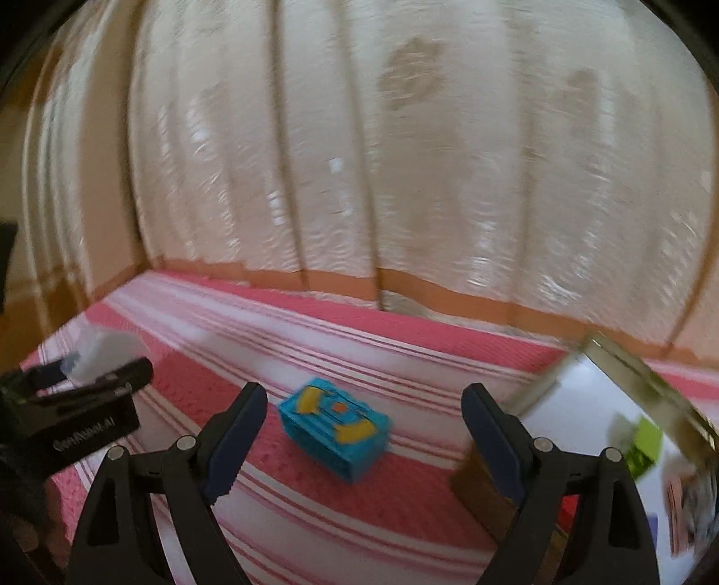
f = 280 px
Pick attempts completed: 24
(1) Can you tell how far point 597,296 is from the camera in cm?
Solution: 22 centimeters
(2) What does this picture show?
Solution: A small blue object with yellow and orange markings sits on a striped red and white surface between the black jaws of a gripper.
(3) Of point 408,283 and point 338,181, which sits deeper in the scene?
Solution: point 408,283
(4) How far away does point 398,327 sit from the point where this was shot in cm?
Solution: 29 centimeters
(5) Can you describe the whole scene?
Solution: A blue block-like object with yellow and orange markings rests on a red and white striped cloth, with two black gripper fingers reaching in from the bottom. On the right is an open box with a pale interior holding a few small items, including a bright green one. Pale, shiny patterned curtains with an orange-brown lower band hang across the background.
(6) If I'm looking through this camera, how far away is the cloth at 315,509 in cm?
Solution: 12 centimeters
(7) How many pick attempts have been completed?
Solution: 24 pick attempts have been completed.
